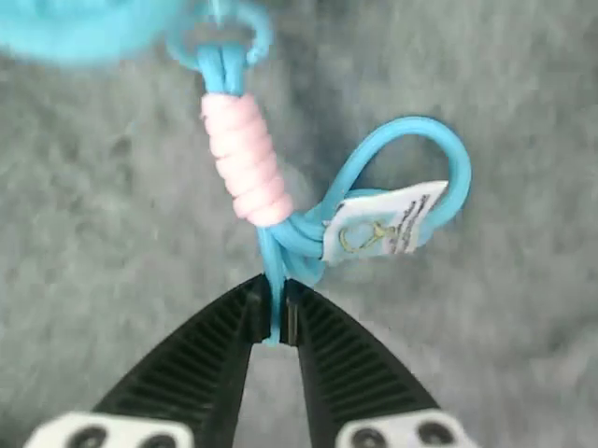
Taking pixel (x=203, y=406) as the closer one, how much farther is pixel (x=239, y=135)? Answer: ~2.3 cm
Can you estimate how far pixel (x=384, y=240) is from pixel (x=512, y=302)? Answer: ~6.6 cm
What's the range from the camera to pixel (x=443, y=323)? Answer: ~16.9 cm
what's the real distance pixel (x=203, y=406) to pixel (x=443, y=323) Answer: ~11.4 cm
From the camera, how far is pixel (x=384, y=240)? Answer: ~14.0 cm
